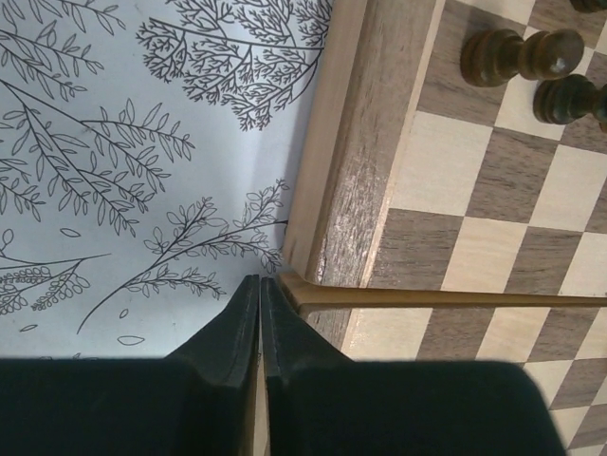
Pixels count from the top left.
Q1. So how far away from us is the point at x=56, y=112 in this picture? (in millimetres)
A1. 108 mm

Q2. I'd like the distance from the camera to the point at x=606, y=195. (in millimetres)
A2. 166 mm

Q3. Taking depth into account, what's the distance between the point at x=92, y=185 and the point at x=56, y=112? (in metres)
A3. 0.023 m

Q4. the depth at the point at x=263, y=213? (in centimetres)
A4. 14.3 cm

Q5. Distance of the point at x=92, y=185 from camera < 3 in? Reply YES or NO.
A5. NO

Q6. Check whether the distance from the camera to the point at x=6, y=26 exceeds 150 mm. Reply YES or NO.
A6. NO

